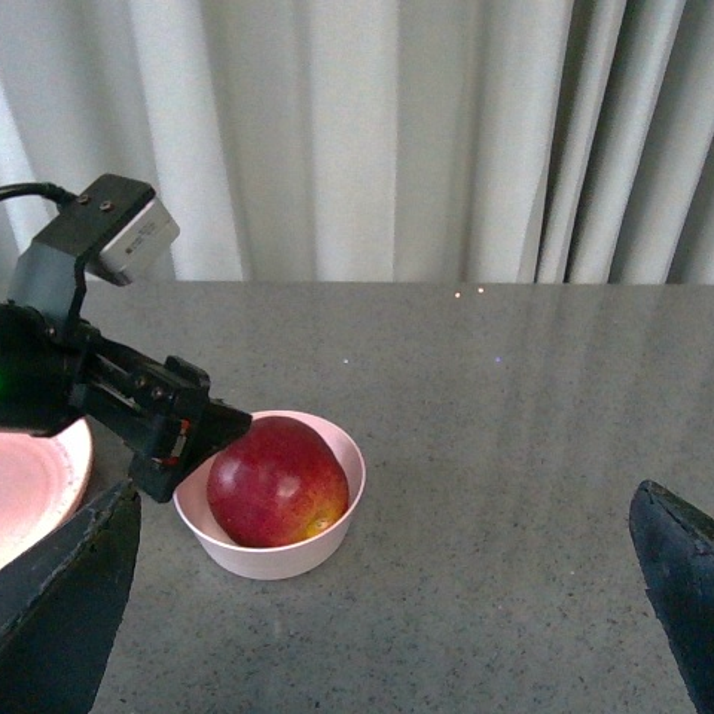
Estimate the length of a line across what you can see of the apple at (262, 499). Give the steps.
Actual span ≈ 8.2 cm
Edges: (226, 533), (325, 443)
Apparent span = sqrt((325 - 226)^2 + (533 - 443)^2) = 134 px
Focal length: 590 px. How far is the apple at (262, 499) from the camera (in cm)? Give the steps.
Depth = focal length * actual span / apparent span = 590 * 8.2 / 134 = 36.1 cm
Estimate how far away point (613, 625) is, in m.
0.337
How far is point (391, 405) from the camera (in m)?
0.514
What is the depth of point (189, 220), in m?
0.688
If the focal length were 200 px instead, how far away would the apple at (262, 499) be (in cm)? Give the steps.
Depth = focal length * actual span / apparent span = 200 * 8.2 / 134 = 12.2 cm
